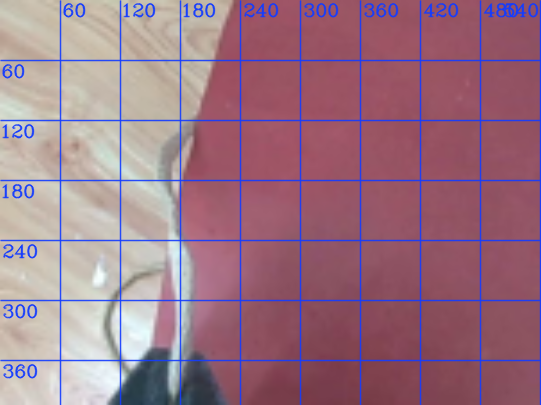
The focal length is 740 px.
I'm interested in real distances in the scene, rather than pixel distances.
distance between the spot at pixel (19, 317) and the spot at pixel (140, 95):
14.8 centimetres
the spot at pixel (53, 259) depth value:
41.0 centimetres
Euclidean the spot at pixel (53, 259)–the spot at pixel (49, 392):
7.7 centimetres
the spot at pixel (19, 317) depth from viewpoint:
40.1 centimetres
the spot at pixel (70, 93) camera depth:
45.0 centimetres
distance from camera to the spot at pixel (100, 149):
43.1 centimetres
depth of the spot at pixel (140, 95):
43.9 centimetres
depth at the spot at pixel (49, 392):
38.0 centimetres
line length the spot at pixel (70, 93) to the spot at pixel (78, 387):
18.2 centimetres
